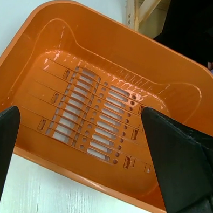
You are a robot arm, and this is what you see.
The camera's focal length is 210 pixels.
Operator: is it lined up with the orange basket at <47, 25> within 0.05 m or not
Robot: No.
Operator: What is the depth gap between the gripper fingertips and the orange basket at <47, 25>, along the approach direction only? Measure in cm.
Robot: About 26.6 cm along the axis.
